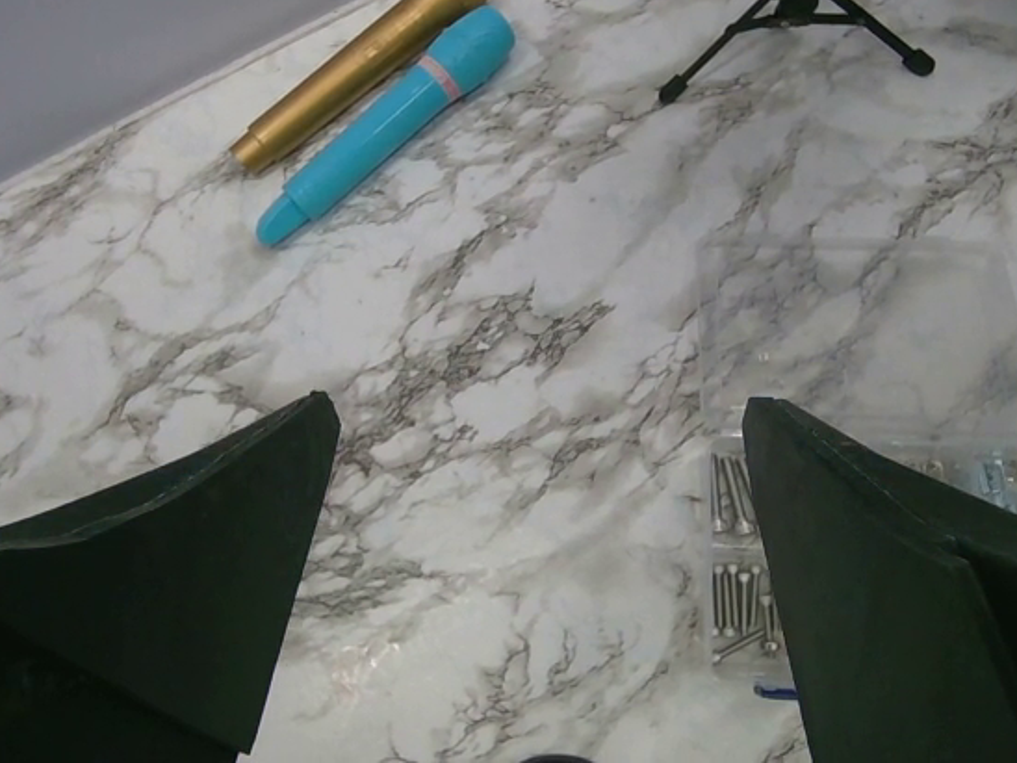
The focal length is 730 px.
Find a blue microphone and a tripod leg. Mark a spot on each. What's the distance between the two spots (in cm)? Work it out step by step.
Blue microphone: at (468, 52), depth ≈ 51.8 cm
Tripod leg: at (917, 62), depth ≈ 52.7 cm
Offset across the image ≈ 32.7 cm
Depth offset = 52.7 - 51.8 = 0.9 cm
Straight-line distance = √(offset across the image² + depth offset²) = √(32.7² + 0.9²) = 32.7 cm
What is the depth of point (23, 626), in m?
0.065
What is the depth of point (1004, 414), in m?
0.455
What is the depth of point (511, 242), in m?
0.511
